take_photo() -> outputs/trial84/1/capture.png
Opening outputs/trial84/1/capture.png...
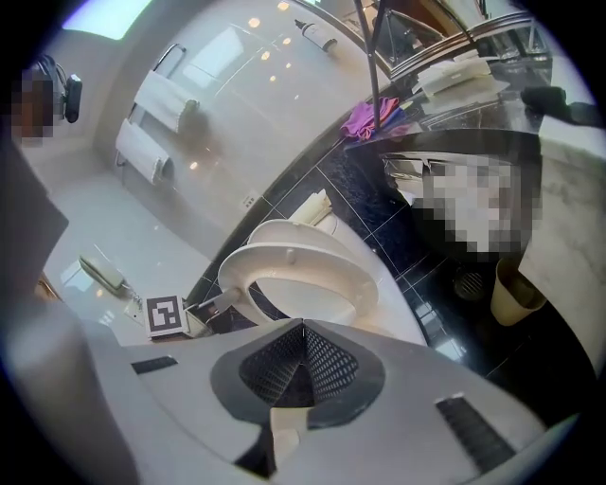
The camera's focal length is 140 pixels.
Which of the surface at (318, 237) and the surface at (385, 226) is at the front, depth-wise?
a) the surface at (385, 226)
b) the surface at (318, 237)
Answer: b
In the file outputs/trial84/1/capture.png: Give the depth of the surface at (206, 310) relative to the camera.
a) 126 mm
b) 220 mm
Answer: b
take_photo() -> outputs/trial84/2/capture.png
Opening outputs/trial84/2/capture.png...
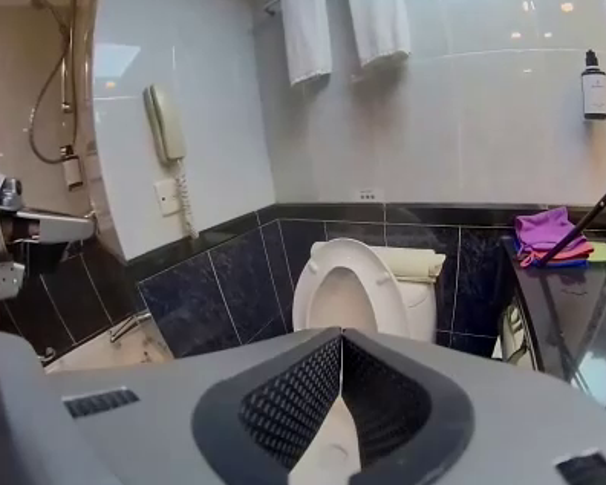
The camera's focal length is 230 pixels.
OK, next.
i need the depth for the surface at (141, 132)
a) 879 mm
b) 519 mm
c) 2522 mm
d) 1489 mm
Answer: b
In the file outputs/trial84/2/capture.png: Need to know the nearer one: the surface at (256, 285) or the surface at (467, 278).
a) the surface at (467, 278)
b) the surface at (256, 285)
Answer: a
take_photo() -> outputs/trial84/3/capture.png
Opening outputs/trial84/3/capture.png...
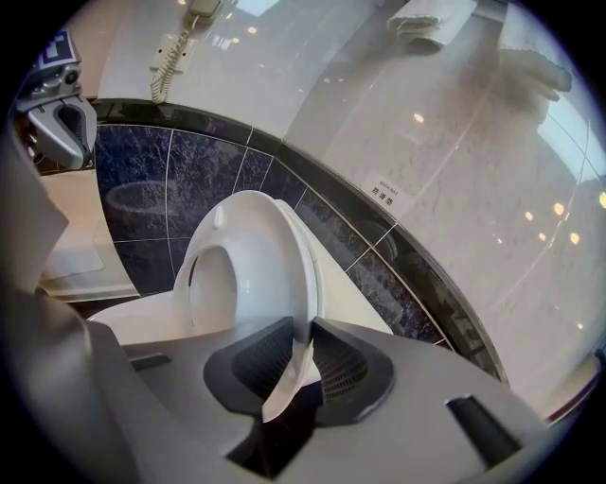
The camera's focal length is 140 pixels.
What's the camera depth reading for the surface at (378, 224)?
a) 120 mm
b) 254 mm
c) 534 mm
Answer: b
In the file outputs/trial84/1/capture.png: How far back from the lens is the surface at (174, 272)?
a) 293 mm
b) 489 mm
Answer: b
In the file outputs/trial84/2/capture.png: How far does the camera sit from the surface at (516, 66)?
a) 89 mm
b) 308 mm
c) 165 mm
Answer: b
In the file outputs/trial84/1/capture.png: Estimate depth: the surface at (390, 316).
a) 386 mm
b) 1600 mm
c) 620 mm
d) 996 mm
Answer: a
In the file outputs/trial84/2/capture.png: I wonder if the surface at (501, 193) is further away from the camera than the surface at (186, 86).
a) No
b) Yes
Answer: a
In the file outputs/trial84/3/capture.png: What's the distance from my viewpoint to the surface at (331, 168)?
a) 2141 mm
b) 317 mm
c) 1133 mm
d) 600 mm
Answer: b
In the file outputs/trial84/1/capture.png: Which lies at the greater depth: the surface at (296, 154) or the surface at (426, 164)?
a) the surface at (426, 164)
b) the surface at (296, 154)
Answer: b
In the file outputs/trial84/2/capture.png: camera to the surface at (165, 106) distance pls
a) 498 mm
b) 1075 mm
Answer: a
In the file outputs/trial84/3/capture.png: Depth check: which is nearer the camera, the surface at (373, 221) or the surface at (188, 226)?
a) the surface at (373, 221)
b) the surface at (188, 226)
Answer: a
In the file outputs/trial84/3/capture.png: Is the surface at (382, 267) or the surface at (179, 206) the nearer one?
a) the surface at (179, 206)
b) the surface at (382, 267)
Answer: b
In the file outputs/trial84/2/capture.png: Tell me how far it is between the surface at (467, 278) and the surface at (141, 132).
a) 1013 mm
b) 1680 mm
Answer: a
